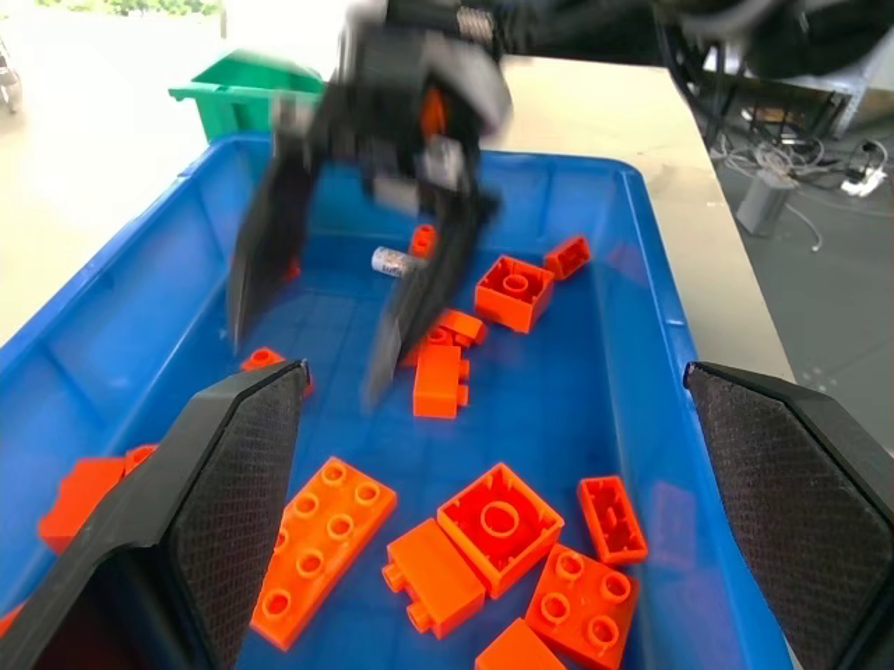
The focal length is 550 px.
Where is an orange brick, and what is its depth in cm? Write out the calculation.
Pixel: (426, 568)
Opposite edges: (400, 538), (459, 622)
Span in the image = √((459 − 400)² + (622 − 538)²) = 103 px
Real span ≈ 3.1 cm
Distance = focal length × real span ÷ span in the image = 550 × 3.1 ÷ 103 = 16.6 cm
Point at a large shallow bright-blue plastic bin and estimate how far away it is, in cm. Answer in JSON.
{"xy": [579, 398], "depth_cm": 24.5}
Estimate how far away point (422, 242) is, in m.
0.30
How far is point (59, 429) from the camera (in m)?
0.20
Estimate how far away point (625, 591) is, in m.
0.17
